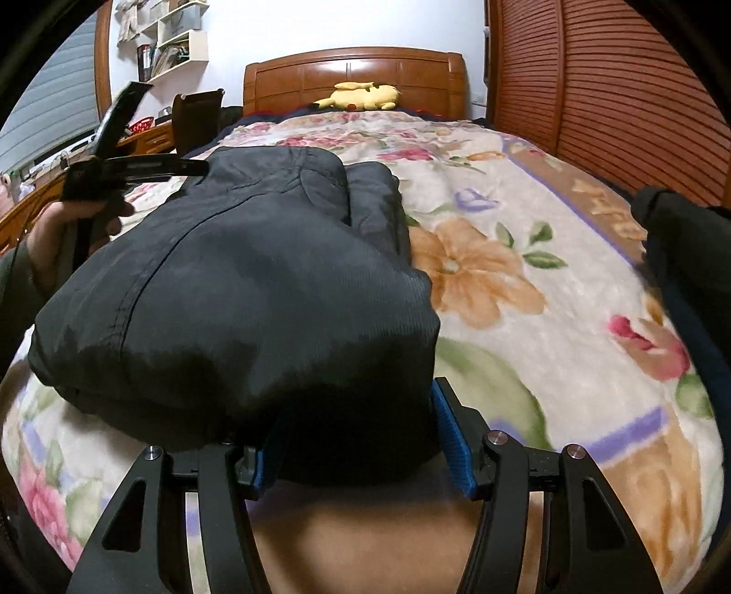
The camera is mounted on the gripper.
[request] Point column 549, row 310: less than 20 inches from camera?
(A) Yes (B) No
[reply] A
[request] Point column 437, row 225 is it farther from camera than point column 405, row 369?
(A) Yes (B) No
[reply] A
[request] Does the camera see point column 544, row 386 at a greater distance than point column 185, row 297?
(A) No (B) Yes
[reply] B
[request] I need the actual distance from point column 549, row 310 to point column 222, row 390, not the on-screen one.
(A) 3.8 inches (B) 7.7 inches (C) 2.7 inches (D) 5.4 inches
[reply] B
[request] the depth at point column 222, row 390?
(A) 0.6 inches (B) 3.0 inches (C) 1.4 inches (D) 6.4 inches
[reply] B
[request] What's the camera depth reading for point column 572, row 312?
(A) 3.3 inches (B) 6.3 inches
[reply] B
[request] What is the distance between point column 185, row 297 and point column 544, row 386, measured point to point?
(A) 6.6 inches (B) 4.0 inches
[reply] A
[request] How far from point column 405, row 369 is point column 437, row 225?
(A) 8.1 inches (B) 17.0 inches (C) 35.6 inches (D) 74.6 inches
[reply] A
